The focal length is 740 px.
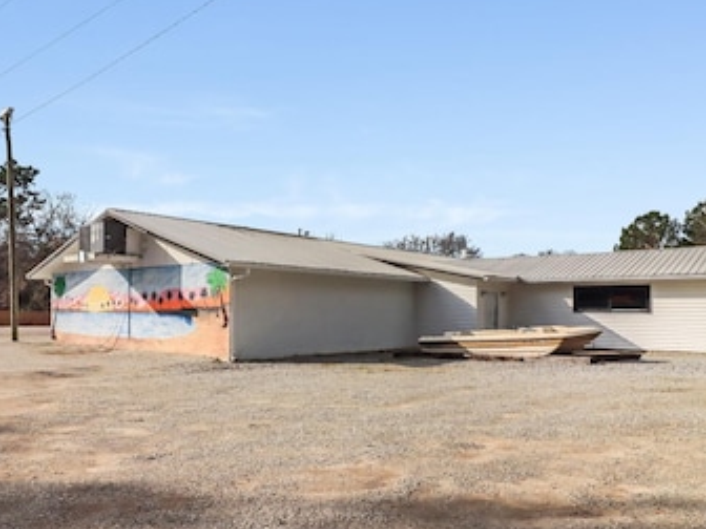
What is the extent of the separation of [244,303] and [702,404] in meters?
10.9

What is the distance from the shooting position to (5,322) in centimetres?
4331

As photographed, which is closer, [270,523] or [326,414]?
[270,523]

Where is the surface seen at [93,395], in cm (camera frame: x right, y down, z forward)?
(-404, 205, 1114)

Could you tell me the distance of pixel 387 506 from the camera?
16.5 ft

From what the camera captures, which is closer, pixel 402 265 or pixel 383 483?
pixel 383 483

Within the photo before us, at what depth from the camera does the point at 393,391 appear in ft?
39.9

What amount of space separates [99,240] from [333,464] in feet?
51.0

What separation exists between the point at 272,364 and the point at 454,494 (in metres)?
12.4

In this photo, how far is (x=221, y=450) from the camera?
700cm

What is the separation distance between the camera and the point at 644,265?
79.8 feet

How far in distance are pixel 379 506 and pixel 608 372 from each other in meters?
11.8

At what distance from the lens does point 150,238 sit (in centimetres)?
2036

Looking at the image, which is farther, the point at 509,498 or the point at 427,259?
the point at 427,259

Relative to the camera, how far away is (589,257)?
26648 mm

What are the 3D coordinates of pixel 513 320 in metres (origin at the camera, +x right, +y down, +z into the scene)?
(5.54, 1.98, 25.76)

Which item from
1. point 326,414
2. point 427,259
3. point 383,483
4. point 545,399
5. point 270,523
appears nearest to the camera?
point 270,523

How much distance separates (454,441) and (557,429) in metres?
1.52

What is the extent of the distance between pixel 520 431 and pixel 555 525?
3.67m

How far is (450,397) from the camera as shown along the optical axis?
11375 millimetres

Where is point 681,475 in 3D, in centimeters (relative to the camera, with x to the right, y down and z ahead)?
(270, 175, 608)

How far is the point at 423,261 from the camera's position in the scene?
91.5 ft

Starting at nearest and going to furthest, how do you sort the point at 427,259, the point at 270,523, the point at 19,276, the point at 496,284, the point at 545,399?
the point at 270,523, the point at 545,399, the point at 496,284, the point at 427,259, the point at 19,276
